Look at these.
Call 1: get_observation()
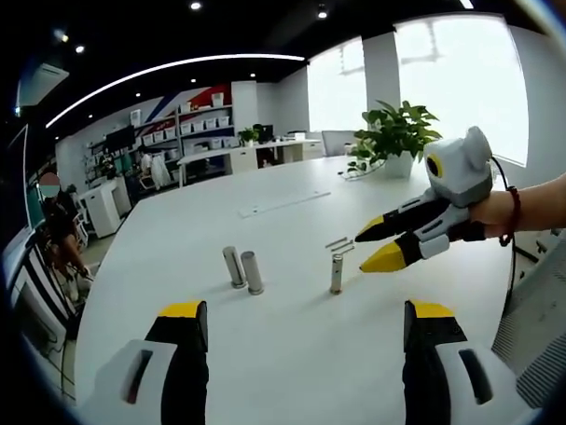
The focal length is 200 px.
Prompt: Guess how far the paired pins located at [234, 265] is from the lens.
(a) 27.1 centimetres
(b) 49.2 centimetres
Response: (a)

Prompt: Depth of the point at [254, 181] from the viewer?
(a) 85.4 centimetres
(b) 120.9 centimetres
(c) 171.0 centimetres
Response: (a)

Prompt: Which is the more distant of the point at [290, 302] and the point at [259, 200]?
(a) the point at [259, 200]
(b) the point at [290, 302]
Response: (a)

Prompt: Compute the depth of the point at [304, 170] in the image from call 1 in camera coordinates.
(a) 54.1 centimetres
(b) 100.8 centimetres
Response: (b)

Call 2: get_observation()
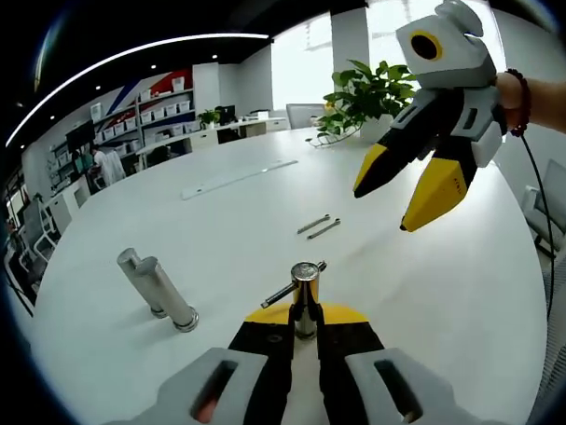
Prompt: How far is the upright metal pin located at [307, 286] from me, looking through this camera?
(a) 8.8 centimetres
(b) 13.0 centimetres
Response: (a)

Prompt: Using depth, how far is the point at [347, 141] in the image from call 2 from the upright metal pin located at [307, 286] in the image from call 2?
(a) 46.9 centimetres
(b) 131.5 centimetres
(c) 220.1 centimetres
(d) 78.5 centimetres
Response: (d)

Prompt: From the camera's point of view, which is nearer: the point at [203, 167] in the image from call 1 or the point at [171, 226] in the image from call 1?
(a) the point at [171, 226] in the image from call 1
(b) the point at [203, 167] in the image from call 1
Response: (a)

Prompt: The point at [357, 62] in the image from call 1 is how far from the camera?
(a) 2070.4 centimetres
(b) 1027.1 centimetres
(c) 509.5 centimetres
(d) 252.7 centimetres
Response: (d)

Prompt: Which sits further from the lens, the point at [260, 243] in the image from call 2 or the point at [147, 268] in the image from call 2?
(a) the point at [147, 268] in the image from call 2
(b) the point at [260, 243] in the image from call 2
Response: (b)

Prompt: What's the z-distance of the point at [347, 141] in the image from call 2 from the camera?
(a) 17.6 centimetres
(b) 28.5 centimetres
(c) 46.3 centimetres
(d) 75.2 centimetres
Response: (d)

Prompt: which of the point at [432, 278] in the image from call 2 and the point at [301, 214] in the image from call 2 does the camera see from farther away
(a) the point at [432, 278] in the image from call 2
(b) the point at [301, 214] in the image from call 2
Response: (b)

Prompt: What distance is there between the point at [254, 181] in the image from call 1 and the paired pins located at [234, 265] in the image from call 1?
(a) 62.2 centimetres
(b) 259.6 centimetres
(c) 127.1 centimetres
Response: (a)

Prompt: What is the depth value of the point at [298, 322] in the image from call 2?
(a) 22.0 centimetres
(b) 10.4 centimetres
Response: (b)

